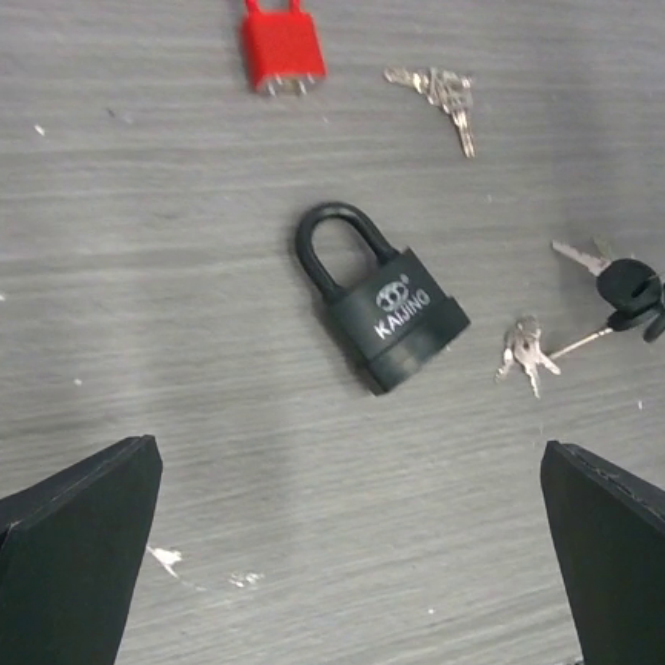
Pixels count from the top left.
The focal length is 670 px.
1. From the camera's view, which side of the small silvery key @ (526, 357) should I push, left or right, to slide it away from the black padlock @ (395, 315)?
left
2. To bring the small silvery key @ (526, 357) toward the black padlock @ (395, 315), should the gripper drag it leftward in the image?
yes
